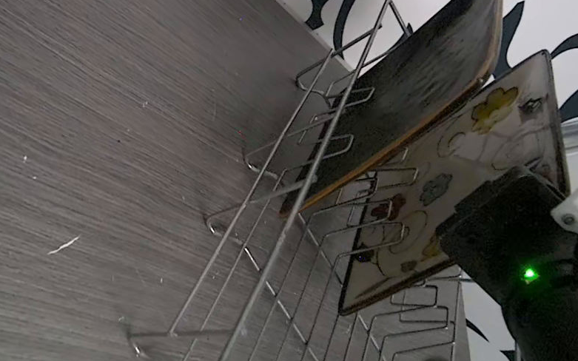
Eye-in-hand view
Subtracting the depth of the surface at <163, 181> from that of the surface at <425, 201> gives 12.7 cm.
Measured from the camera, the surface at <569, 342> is 26.1 cm away.
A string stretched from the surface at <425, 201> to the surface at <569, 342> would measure 24.6 cm.
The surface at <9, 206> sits 26.7 cm from the camera.
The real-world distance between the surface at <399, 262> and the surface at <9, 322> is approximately 32.5 cm.
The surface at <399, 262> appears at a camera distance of 47.6 cm.
